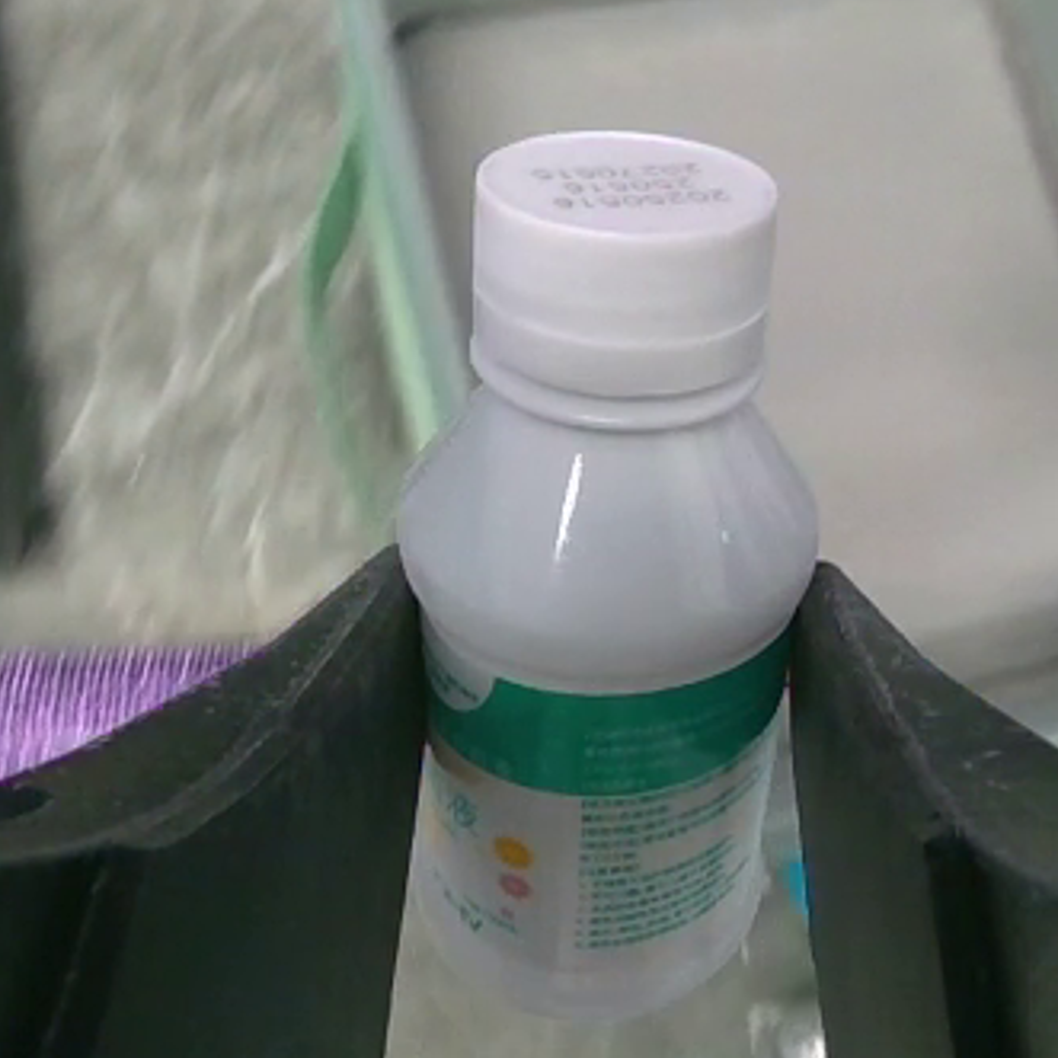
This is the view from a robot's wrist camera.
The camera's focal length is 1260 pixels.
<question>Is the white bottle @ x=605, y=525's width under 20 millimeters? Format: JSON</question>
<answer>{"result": false}</answer>
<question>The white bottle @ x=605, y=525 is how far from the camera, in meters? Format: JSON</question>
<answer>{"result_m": 0.117}</answer>
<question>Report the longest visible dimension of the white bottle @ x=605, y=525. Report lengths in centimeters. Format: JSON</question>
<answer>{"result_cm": 9.9}</answer>
